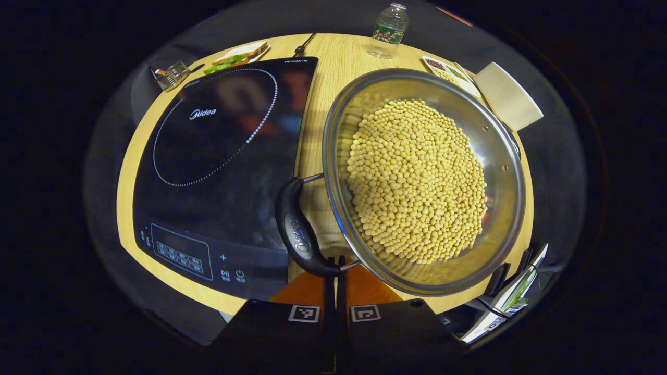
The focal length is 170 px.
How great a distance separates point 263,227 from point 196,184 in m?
0.090

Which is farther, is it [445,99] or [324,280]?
[445,99]

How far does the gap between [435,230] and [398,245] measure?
0.048 meters

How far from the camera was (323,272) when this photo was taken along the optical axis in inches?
3.99

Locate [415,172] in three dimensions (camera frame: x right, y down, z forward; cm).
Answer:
(8.8, -2.3, 16.2)

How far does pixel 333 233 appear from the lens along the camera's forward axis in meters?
0.167

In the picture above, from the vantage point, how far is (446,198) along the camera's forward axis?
0.159m

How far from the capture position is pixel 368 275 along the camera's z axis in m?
0.103

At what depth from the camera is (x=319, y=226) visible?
16.7cm

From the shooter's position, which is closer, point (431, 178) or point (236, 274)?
point (236, 274)

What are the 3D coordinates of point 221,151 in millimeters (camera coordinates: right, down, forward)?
(-112, -45, 135)

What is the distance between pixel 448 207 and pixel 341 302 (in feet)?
0.527

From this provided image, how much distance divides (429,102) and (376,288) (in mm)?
247

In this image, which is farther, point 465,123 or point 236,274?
point 465,123

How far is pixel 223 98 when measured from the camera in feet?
0.487

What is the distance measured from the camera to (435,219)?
0.499ft

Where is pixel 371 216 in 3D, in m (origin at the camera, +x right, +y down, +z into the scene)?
(0.036, 0.027, 0.153)

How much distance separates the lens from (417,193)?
0.523 ft

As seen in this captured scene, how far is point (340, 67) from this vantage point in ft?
0.753

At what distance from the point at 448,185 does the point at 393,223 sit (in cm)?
9.1
